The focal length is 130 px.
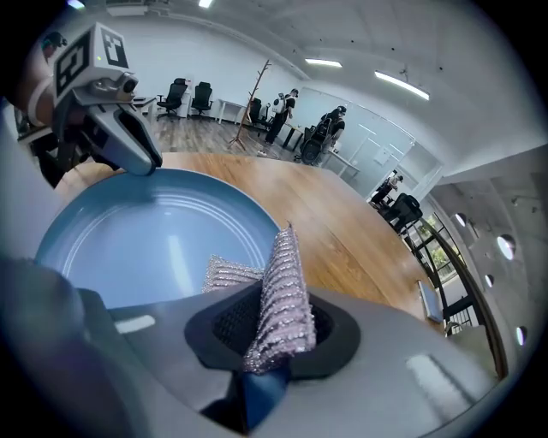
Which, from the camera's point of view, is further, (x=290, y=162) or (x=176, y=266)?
(x=290, y=162)

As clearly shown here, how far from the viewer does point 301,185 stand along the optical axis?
0.342 meters

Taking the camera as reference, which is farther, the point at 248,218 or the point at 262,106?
the point at 262,106

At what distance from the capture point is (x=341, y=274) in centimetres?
17.8

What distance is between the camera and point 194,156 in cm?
23.8

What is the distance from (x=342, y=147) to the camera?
3140 millimetres

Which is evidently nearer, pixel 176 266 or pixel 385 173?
pixel 176 266

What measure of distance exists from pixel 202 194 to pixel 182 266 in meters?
0.089

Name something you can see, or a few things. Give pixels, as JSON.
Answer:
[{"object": "silvery mesh scrubber", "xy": [282, 283]}]

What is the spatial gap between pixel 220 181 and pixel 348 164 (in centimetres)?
288.5

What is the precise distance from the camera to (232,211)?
15.5 cm

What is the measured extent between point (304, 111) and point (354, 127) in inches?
71.79

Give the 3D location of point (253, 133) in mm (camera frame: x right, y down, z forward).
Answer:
(-675, -2840, 3753)

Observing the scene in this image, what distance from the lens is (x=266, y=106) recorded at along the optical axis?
12.498 feet

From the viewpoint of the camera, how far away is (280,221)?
0.205m

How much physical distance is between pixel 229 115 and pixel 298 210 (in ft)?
15.829

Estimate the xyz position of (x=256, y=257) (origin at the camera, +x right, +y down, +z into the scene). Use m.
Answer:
(-0.018, 0.040, 0.134)

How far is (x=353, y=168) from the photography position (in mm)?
2702
